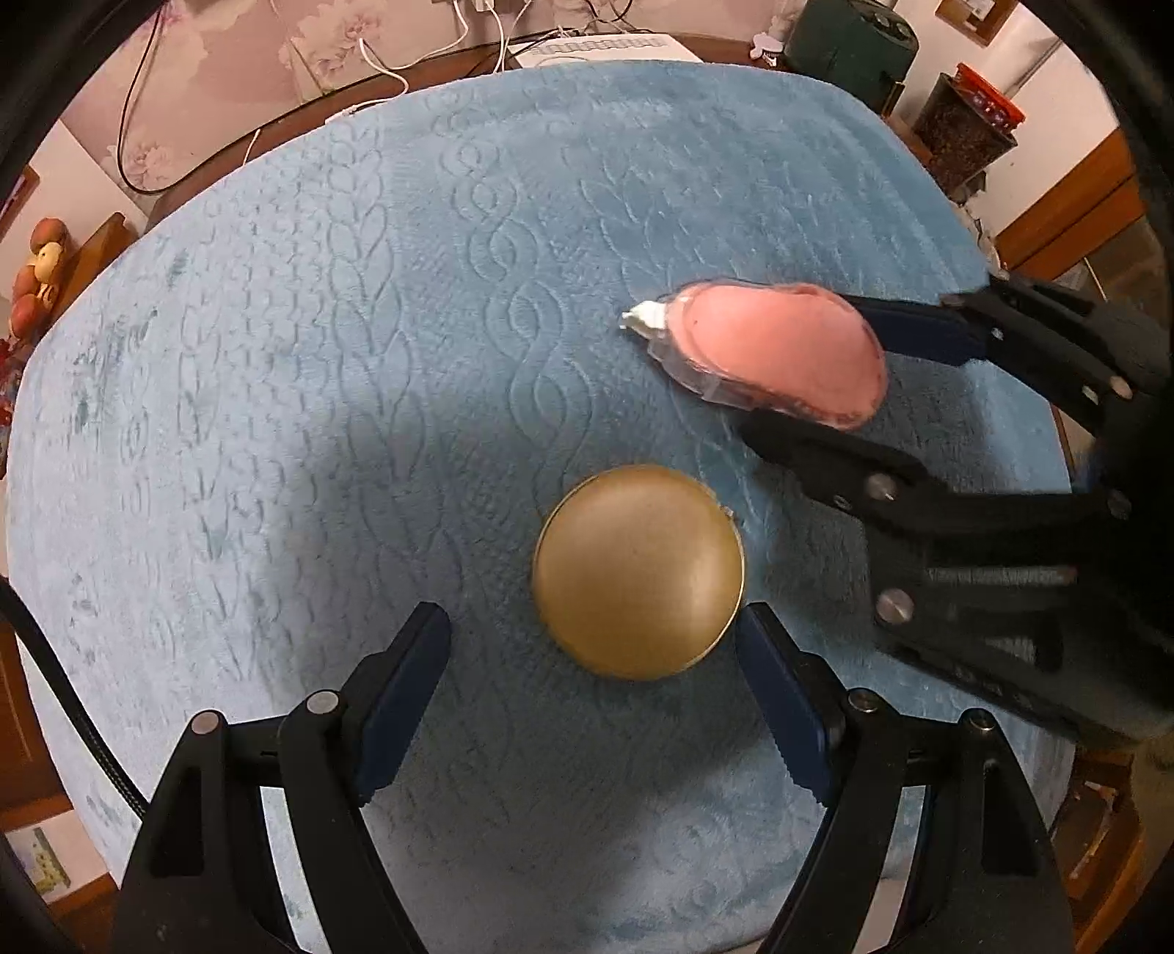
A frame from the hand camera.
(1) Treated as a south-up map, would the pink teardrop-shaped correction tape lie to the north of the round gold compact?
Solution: no
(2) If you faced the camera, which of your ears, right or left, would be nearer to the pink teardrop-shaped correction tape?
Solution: left
